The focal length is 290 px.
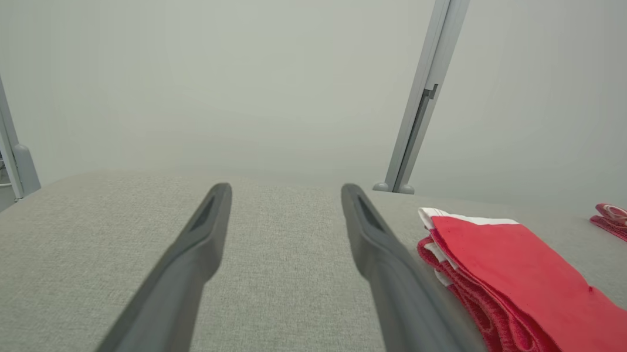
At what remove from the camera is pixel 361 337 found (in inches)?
8.90

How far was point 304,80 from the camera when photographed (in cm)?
65.5

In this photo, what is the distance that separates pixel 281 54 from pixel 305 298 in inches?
21.12

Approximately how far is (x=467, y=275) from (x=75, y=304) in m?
0.312

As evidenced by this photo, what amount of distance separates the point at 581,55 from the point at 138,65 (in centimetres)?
100.0

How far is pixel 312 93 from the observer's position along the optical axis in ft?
2.193

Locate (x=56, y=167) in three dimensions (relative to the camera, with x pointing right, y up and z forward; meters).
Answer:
(-0.715, 0.022, 0.737)

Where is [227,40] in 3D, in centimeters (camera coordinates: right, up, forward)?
(-18.7, 29.8, 61.0)

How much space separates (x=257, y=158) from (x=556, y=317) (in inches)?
25.04

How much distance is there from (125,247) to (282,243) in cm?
16.0

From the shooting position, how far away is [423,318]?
0.061 meters

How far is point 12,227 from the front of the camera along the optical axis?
0.287 metres

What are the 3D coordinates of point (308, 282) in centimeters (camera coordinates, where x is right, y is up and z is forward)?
(-0.5, -9.9, 26.7)

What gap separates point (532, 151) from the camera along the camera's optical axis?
2.486 feet

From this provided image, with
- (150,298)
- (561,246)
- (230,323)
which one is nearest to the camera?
(150,298)

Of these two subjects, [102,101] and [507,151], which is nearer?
[102,101]

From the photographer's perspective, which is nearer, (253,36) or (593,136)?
(253,36)

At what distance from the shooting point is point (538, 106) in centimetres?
70.2

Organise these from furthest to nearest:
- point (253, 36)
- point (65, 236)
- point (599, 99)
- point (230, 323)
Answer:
point (599, 99)
point (253, 36)
point (65, 236)
point (230, 323)

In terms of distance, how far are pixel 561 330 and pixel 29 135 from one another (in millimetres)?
1068

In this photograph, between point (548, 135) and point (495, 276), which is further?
point (548, 135)

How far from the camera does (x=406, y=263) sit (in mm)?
73

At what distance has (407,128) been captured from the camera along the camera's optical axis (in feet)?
2.363
